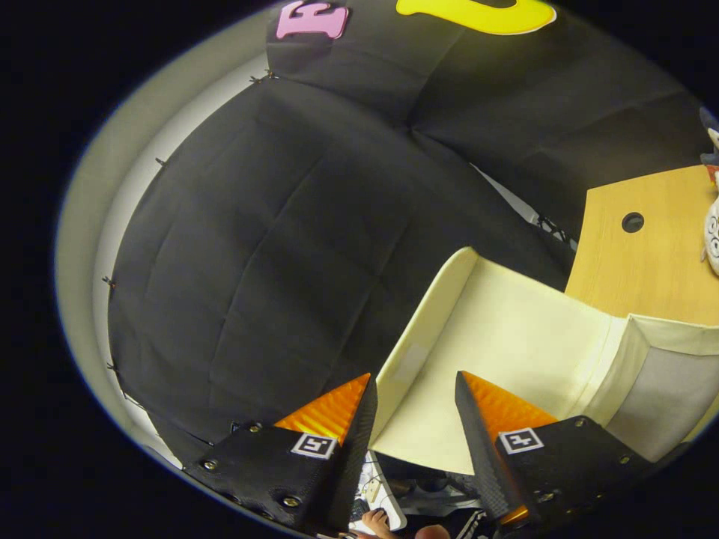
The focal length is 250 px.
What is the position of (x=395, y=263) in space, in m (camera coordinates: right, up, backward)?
(0.114, 0.021, -0.790)

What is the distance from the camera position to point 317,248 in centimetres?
81.9

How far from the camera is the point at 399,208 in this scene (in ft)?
2.589

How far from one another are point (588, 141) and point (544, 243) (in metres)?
0.518

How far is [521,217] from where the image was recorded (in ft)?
2.409

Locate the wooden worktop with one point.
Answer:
(661, 254)

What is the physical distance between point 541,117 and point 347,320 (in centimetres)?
89.1

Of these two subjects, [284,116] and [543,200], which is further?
[284,116]

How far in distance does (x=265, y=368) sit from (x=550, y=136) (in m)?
1.204

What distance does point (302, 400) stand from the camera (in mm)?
761

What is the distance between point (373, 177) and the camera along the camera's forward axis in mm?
804

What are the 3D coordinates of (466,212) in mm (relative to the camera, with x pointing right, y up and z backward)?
(349, 227, -749)

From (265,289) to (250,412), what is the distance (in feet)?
1.874

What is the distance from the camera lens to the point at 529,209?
761 mm

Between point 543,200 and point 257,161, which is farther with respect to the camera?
point 257,161

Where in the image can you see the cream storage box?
(526, 337)

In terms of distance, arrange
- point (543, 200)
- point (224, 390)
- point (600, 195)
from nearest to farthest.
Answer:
point (600, 195) → point (543, 200) → point (224, 390)

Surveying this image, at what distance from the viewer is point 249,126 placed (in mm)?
837

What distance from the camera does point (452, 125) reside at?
622 mm
